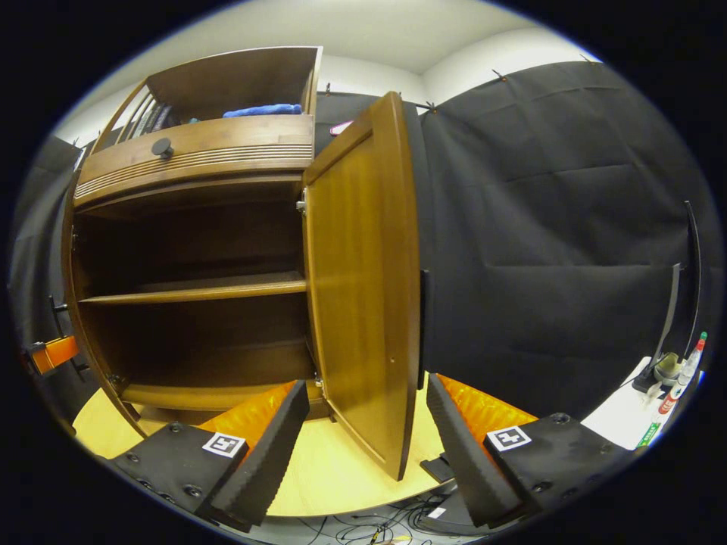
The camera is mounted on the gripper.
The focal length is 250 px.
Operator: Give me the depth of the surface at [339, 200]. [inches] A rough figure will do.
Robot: Approx. 10 in
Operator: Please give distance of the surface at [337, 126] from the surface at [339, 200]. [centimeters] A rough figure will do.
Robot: Approx. 82 cm
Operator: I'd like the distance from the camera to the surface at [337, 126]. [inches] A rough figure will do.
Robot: Approx. 33 in
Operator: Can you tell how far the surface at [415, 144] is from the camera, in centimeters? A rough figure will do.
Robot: Approx. 97 cm
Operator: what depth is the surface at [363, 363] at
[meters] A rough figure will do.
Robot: Approx. 0.25 m
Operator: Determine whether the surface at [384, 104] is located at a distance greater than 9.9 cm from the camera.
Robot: Yes
